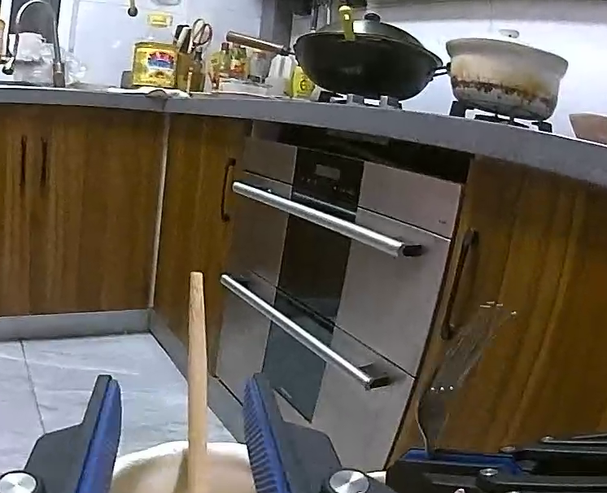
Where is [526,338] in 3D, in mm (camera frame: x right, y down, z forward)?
(281, 107, 571)

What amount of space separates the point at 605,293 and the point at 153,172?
1.300 m

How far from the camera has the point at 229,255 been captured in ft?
3.834

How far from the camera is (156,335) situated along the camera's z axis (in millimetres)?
1569

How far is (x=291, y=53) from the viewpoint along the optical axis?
1.218 m

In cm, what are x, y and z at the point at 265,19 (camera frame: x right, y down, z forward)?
(-11.0, -89.3, 183.2)

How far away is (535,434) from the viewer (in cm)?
54.7

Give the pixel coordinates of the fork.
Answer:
(460,371)

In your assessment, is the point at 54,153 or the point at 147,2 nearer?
the point at 54,153

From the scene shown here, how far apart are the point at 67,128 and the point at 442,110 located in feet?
3.447

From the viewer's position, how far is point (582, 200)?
0.512 metres

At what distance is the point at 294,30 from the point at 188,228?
3.133 feet

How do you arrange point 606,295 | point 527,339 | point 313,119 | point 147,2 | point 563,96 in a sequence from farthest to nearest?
point 147,2 → point 563,96 → point 313,119 → point 527,339 → point 606,295

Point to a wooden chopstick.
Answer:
(196,419)

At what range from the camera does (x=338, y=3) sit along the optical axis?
158.0 centimetres

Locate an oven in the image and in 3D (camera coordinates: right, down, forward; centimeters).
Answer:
[314,289], at (2.1, 7.7, 91.7)

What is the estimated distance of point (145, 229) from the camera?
1.509m

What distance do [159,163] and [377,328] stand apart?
970 mm

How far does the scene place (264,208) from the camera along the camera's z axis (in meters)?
1.044

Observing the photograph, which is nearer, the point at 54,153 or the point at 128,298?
the point at 54,153
